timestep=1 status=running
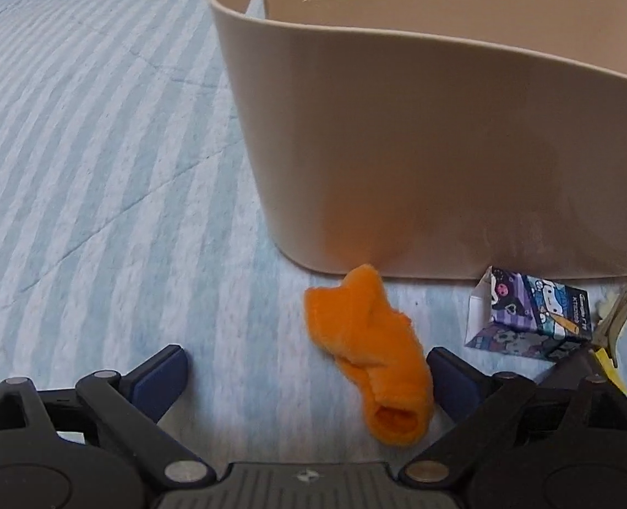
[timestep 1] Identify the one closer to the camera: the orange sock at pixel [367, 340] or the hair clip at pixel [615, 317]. orange sock
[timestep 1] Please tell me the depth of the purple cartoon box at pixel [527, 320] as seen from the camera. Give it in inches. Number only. 5.4
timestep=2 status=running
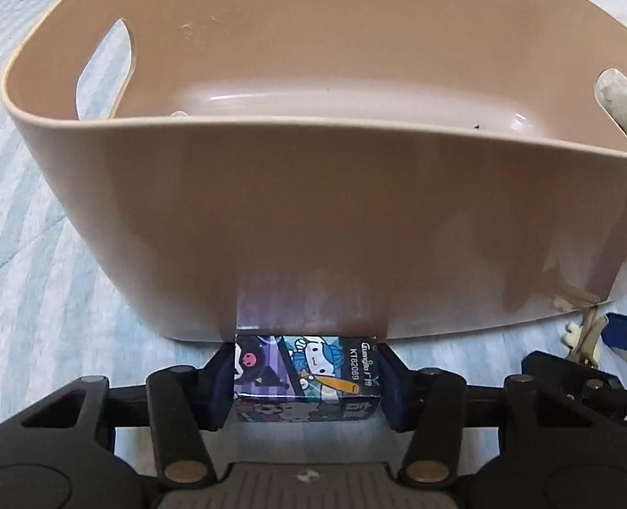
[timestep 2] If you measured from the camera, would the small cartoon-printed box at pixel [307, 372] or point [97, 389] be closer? point [97, 389]
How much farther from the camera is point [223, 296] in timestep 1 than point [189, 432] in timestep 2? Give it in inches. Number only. 3.7
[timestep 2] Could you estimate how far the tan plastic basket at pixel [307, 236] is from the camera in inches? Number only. 3.5
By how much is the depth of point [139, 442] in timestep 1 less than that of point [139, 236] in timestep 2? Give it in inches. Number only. 0.8
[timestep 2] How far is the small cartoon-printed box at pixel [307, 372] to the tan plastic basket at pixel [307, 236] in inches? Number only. 2.1
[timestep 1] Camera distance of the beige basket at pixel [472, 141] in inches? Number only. 3.8
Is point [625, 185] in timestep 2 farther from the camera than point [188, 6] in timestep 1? No.
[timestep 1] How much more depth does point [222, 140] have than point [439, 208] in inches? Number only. 3.7
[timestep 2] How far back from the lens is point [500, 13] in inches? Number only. 8.8
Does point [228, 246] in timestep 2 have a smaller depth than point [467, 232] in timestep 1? Yes.
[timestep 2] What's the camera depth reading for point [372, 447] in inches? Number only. 5.4
